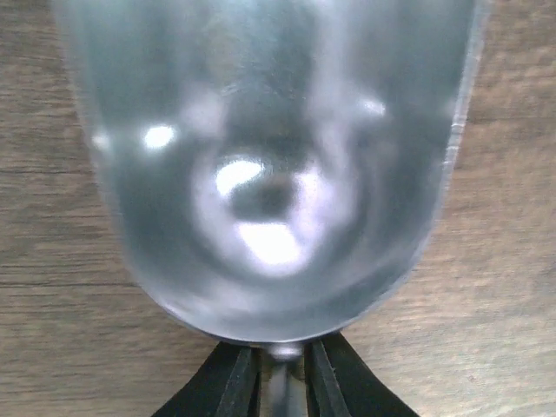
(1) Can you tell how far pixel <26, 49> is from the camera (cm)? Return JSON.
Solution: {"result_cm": 9.4}
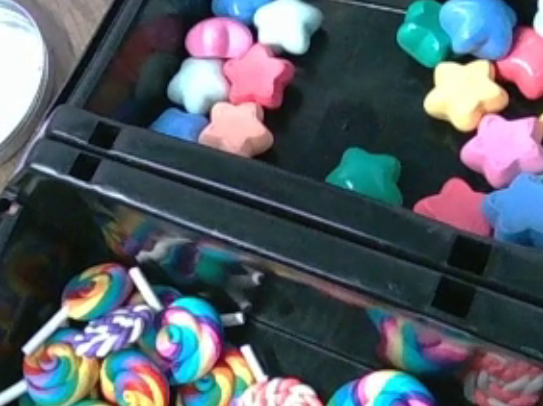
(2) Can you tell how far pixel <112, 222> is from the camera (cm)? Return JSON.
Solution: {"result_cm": 20.0}
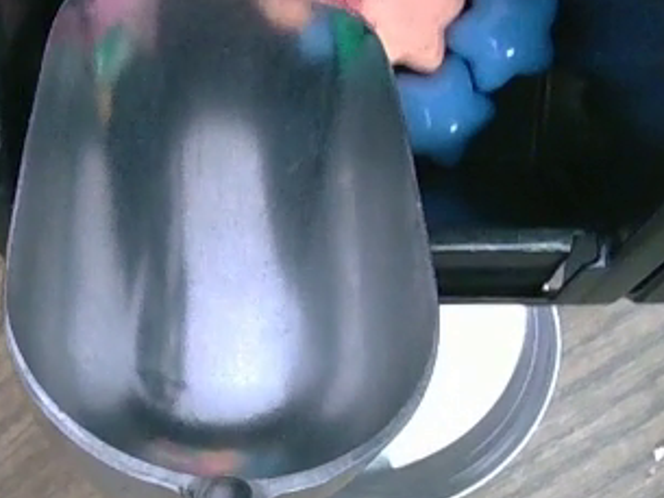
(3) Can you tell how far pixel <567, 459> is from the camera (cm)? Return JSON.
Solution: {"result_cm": 23.3}
